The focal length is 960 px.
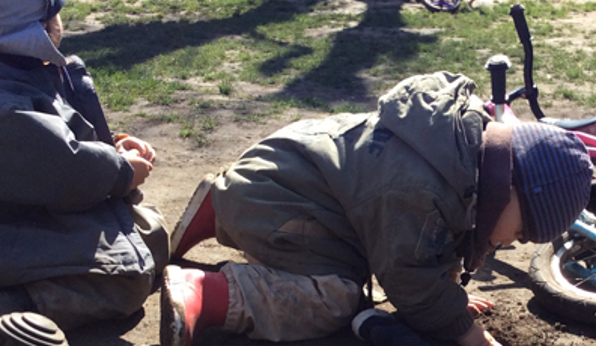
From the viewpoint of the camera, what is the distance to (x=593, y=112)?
6195 millimetres

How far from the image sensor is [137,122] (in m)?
5.98

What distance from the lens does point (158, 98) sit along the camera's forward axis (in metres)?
6.53

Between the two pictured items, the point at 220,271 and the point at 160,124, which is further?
the point at 160,124

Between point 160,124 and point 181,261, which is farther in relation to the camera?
point 160,124

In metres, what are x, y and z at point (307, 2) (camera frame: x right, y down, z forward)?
(0.12, -1.92, 10.86)

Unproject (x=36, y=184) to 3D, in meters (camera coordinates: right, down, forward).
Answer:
(-0.80, 0.04, 3.10)

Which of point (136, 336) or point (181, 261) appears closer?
point (136, 336)

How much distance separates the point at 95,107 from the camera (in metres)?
3.64

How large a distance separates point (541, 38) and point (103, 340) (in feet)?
21.4

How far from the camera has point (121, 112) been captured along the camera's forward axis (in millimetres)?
6230

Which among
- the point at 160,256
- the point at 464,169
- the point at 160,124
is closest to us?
the point at 464,169

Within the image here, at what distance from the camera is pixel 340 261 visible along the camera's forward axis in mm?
3316

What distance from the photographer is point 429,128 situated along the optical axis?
3.02 metres

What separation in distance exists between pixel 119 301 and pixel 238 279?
41cm

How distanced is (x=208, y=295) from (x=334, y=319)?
44 centimetres

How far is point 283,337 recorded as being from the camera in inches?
129

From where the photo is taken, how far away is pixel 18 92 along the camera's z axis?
10.4ft

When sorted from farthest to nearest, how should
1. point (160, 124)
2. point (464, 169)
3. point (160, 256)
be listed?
point (160, 124) → point (160, 256) → point (464, 169)

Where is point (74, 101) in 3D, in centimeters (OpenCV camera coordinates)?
(-79, -26, 357)

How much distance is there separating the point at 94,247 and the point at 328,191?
786 millimetres

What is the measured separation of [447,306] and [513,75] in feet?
15.6

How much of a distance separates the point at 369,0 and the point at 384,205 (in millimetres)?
8298
